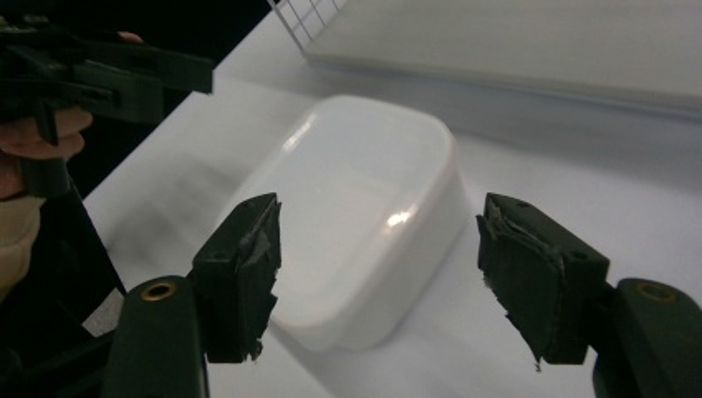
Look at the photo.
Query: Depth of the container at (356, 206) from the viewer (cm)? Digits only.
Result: 17.2
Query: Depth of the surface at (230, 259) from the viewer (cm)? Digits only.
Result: 7.1
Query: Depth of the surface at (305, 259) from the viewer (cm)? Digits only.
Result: 16.9
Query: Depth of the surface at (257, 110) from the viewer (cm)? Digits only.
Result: 39.2
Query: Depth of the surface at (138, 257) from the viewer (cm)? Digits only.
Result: 34.0
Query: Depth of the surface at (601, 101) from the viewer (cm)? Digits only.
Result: 21.1
